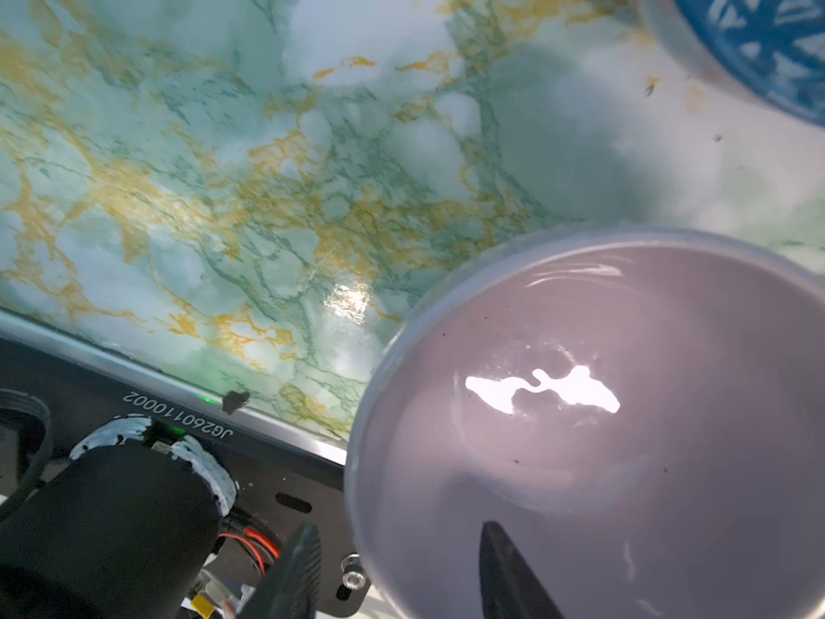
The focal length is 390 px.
distance from fingertips to the pale lilac bowl near (629, 448): 9.1 centimetres.
